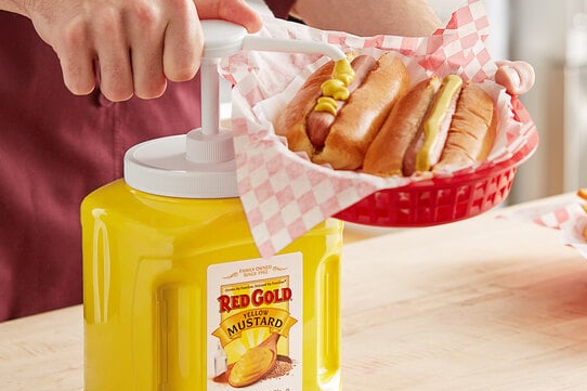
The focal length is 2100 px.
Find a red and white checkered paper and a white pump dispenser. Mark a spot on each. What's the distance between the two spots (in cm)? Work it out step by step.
Red and white checkered paper: pixel (311, 184), depth ≈ 134.9 cm
White pump dispenser: pixel (211, 140), depth ≈ 138.2 cm
Offset across the image ≈ 7.2 cm
Depth offset = 138.2 - 134.9 = 3.3 cm
Straight-line distance = √(offset across the image² + depth offset²) = √(7.2² + 3.3²) = 7.9 cm
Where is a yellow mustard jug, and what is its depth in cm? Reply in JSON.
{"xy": [205, 297], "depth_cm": 136.7}
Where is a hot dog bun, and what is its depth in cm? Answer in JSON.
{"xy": [350, 114], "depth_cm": 141.6}
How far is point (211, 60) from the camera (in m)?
1.37
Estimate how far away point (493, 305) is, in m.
1.66
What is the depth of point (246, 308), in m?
1.38
